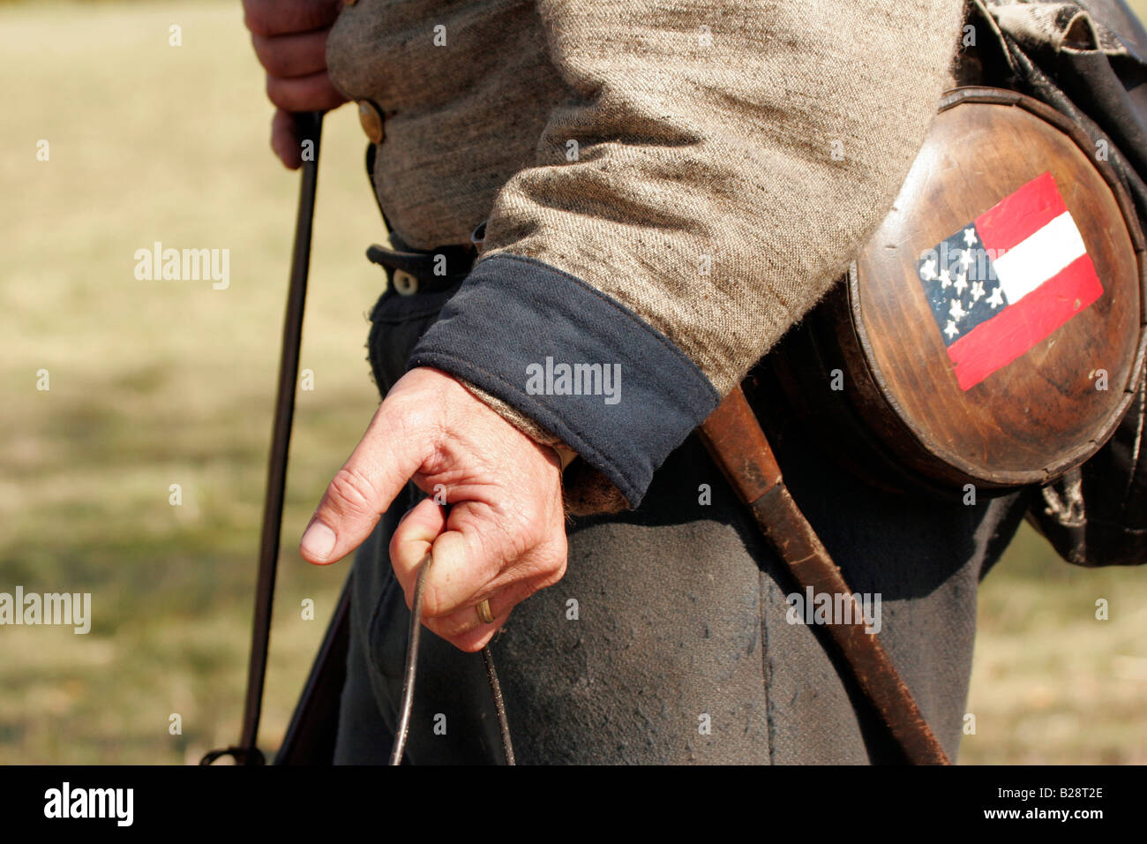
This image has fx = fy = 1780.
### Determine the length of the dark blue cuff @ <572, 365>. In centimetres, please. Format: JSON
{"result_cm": 14.7}

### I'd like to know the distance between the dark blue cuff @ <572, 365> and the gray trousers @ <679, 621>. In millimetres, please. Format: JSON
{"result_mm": 209}

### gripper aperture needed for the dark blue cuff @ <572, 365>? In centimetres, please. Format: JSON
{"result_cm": 7.8}

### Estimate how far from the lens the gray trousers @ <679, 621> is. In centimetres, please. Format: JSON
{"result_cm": 109.6}

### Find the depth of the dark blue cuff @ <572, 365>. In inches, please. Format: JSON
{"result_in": 38.1}

